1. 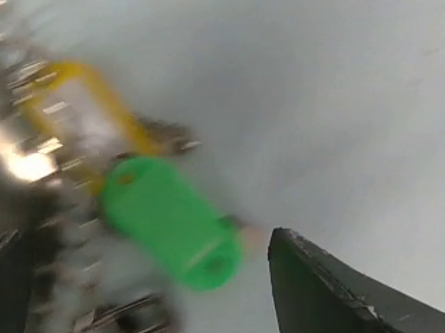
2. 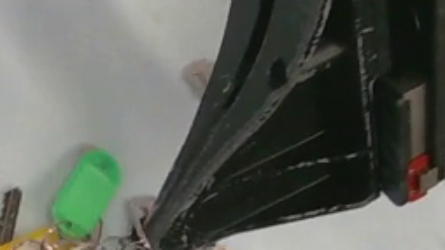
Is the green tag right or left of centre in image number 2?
Left.
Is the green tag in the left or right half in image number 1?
Left.
